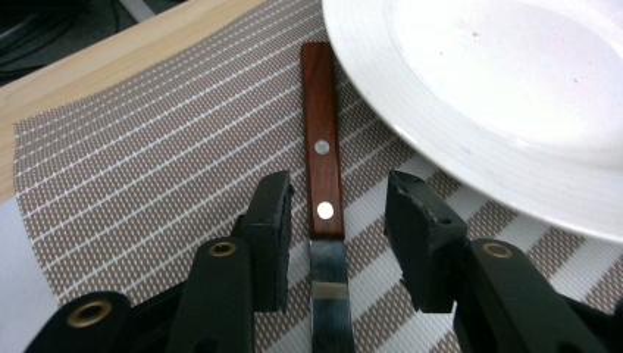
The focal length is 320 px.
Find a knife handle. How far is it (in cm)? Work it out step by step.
Location: (323, 174)
Endpoints: (306, 142), (337, 140)
Apparent size = √((337 − 306)² + (142 − 140)²) = 31 px
Physical size ≈ 1.3 cm
Depth = focal length × physical size ÷ apparent size = 320 × 1.3 ÷ 31 = 13.4 cm
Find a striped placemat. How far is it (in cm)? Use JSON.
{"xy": [143, 161], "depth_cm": 13.9}
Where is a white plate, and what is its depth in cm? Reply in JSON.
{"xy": [487, 77], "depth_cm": 14.9}
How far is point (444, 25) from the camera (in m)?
0.16
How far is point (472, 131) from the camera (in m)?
0.11
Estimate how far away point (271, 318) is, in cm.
11.2
